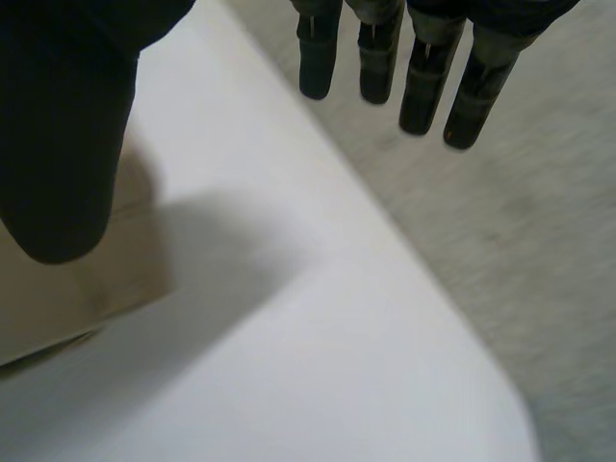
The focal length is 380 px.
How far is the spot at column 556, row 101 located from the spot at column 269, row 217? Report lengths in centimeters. Looks like 40.8 centimetres.
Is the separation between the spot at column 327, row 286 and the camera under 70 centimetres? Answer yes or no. yes
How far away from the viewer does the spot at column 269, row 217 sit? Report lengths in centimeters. I'd say 32.0 centimetres.
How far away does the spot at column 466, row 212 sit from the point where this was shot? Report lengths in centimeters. Its depth is about 54.5 centimetres.
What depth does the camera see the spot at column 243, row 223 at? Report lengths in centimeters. Looks like 28.8 centimetres.
